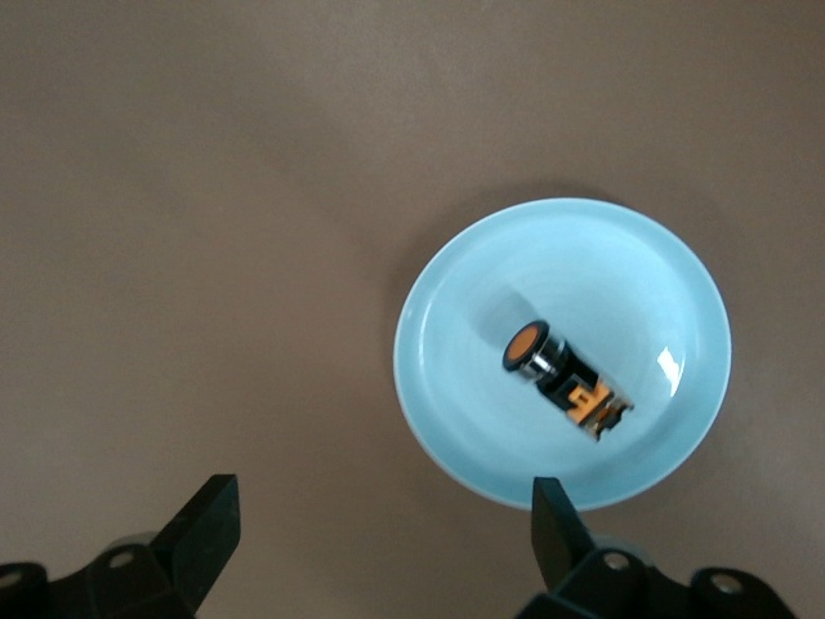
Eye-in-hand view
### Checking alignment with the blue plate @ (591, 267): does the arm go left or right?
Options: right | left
right

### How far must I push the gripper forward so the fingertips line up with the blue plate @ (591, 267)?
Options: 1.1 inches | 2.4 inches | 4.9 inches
4.9 inches

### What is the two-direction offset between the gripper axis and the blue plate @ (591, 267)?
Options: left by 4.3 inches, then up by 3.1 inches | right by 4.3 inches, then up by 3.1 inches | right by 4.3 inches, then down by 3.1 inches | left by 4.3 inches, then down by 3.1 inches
right by 4.3 inches, then up by 3.1 inches

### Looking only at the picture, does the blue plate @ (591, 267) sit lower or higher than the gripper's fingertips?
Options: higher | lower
higher

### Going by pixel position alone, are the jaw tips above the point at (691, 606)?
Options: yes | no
yes

